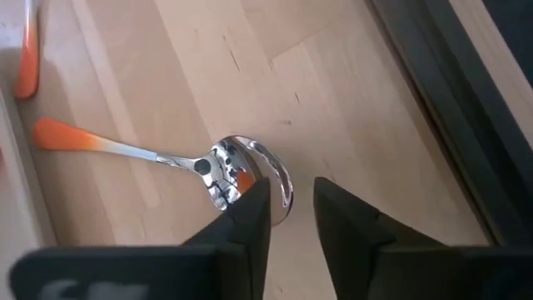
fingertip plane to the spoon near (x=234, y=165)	19 mm
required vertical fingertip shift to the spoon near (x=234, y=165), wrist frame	up by 5 mm
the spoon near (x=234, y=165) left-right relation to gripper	left
